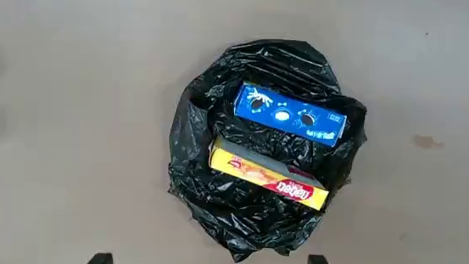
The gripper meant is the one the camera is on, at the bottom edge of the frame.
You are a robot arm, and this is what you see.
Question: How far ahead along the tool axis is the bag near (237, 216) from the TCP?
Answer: ~0.430 m

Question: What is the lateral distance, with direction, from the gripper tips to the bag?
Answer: right 0.014 m

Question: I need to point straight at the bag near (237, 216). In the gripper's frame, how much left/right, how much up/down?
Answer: right 0.014 m and down 0.120 m

